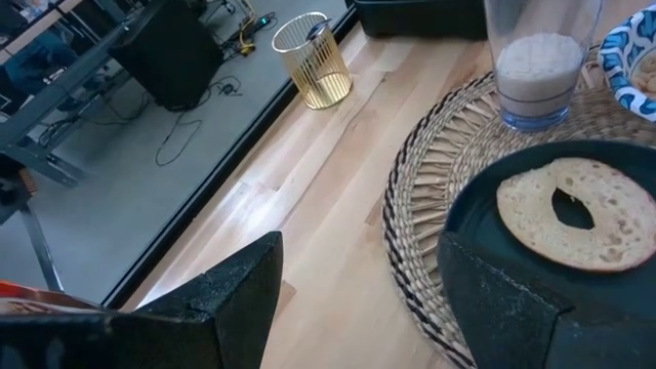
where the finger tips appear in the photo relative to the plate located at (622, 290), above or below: above
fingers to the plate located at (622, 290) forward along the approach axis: 3.7 inches
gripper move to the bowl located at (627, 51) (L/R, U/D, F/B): right by 10.4 inches, up by 2.7 inches, forward by 9.3 inches
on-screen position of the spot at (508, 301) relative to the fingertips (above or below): below
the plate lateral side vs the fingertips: right
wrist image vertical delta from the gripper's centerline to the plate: down by 3.5 inches
